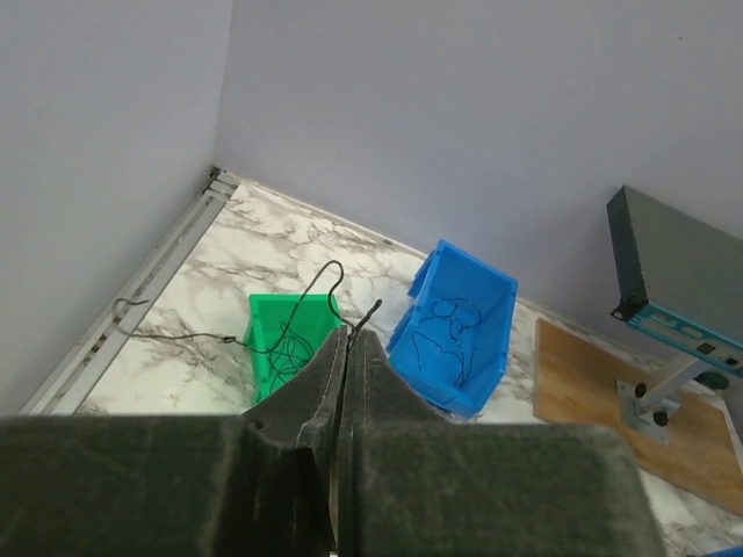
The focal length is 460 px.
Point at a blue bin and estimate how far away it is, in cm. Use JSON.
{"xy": [447, 347], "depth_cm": 76.1}
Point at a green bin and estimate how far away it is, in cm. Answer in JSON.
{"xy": [314, 322], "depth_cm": 66.2}
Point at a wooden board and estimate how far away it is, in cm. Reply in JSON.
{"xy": [576, 377], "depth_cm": 82.5}
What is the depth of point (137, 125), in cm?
51.5
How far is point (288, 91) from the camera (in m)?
0.727
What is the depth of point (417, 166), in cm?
77.8
